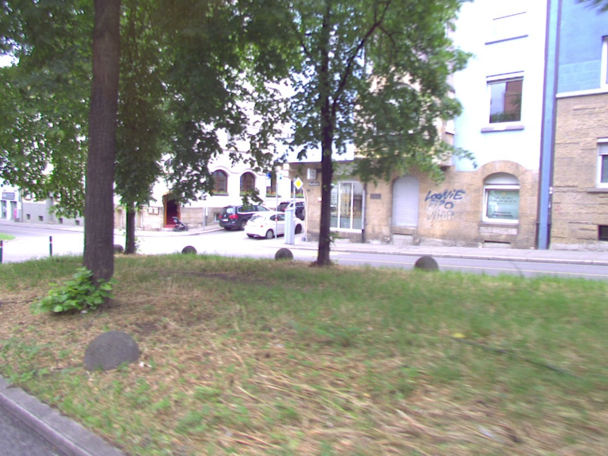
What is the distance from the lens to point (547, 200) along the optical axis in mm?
16365

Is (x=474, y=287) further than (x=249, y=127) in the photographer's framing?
No

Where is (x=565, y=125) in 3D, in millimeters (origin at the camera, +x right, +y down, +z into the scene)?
(8933, -3411, 15897)

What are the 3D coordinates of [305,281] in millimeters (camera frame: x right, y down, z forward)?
(17, 876, 7939)

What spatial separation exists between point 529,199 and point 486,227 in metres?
1.81

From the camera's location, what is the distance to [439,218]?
19.0 meters

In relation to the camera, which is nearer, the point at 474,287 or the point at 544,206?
the point at 474,287

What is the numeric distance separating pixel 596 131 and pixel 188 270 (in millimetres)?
13794

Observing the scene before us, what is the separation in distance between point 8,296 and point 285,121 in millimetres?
6147

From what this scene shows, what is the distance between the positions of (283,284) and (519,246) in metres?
12.3

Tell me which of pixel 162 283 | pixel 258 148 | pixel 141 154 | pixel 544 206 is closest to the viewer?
pixel 162 283

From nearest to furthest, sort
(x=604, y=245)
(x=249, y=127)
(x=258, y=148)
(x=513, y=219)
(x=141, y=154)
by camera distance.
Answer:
(x=249, y=127)
(x=141, y=154)
(x=258, y=148)
(x=604, y=245)
(x=513, y=219)

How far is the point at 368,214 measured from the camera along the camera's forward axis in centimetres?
2118

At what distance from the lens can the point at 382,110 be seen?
7124mm

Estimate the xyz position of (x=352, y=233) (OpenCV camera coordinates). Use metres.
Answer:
(2.30, 0.24, 22.15)

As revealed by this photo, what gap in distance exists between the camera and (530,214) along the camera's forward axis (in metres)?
16.7

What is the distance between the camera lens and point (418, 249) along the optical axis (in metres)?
18.8

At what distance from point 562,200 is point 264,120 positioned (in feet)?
37.5

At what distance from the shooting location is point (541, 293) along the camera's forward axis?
570cm

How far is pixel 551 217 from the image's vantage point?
1633 cm

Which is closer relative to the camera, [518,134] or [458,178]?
[518,134]

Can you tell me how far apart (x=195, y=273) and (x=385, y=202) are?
12567 mm

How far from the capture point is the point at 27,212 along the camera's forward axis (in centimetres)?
4911
